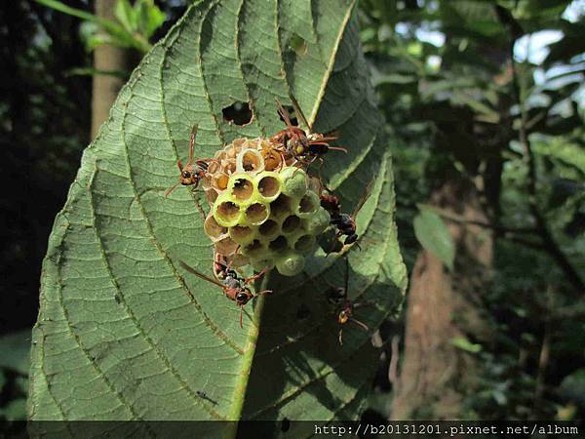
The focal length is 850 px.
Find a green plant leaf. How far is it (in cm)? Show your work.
Position in the image: (435, 235)
Edges: (419, 206), (452, 268)
Size in pixels = sqrt((452 - 419)^2 + (268 - 206)^2) = 70 px
Actual size: about 6.0 cm
Depth = focal length * actual size / size in pixels = 850 * 6.0 / 70 = 72.9 cm
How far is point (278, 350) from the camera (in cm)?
47.2
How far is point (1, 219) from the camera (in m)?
0.834
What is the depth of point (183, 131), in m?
0.465
